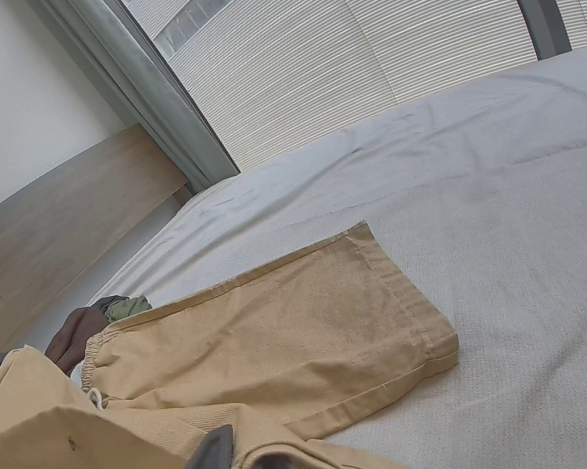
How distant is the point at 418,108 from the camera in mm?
777

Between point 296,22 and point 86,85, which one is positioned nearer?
point 296,22

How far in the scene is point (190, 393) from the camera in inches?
9.07

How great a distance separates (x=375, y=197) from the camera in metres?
0.450

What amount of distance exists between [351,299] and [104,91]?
151.5cm

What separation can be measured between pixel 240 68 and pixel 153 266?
90.3 centimetres

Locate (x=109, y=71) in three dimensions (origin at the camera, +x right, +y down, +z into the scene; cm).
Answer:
(-79.5, -78.3, 108.2)

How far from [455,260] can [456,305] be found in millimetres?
57

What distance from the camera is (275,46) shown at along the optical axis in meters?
1.052

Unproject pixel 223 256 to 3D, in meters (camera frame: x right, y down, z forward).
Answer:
(-0.136, 0.041, 0.552)

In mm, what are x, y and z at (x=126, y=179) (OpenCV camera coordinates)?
(-712, -259, 1125)

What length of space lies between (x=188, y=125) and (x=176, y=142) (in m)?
0.114

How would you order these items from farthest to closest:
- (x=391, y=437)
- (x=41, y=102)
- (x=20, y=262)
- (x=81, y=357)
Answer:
(x=41, y=102) > (x=20, y=262) > (x=81, y=357) > (x=391, y=437)

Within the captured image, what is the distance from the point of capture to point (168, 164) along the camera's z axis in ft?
4.393

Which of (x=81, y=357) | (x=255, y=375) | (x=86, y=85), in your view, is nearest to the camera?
(x=255, y=375)

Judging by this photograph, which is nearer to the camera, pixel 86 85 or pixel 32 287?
pixel 32 287

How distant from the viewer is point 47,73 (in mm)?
955

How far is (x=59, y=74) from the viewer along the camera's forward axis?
39.63 inches

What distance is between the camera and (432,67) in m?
0.923

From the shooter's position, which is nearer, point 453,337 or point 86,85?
point 453,337

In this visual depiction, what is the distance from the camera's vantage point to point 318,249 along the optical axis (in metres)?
0.389

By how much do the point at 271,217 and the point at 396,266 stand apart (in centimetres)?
34.2

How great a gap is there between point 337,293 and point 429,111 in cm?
63.5
